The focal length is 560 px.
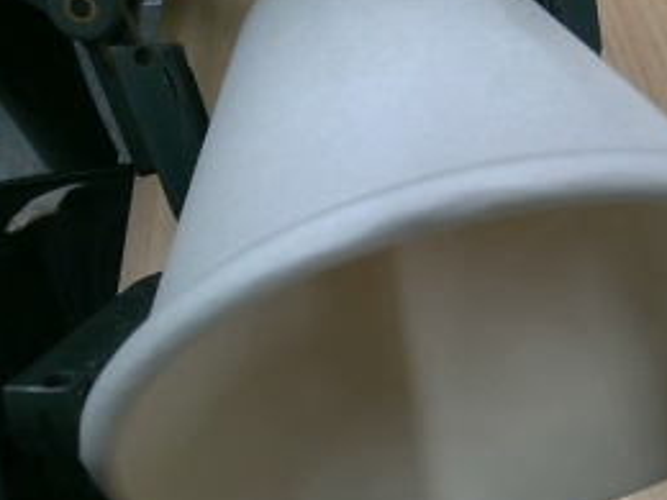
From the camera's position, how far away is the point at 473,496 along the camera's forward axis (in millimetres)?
80

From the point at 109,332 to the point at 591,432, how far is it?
2.48 inches

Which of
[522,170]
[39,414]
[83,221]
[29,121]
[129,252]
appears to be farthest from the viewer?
[29,121]

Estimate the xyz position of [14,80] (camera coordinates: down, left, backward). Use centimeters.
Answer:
(-11.6, 21.5, -41.3)

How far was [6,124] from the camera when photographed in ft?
3.485

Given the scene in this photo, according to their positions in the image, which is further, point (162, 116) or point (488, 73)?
point (162, 116)

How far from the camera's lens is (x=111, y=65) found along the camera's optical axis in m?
0.099

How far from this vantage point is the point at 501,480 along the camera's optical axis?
0.079m

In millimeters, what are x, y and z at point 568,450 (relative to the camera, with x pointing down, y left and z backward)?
(29, -33, -75)

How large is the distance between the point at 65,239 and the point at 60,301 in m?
0.035

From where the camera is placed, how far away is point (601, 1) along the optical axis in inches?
9.06

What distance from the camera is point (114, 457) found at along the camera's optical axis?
0.053 meters

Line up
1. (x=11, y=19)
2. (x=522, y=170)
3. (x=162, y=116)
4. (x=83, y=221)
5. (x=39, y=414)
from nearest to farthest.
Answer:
(x=522, y=170) → (x=39, y=414) → (x=162, y=116) → (x=83, y=221) → (x=11, y=19)

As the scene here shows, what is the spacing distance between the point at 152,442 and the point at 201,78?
217 millimetres

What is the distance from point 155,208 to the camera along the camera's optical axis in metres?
0.218

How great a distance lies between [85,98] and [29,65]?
0.047m

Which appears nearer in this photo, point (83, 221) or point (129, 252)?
point (129, 252)

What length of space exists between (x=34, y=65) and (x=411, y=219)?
1.443 feet

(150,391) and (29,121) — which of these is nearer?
(150,391)

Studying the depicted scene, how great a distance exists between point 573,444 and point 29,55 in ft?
1.398

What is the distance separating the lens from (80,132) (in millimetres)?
464

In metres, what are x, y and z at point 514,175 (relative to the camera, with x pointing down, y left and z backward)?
(-0.005, -0.012, -0.035)

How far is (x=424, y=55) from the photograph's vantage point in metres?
0.052
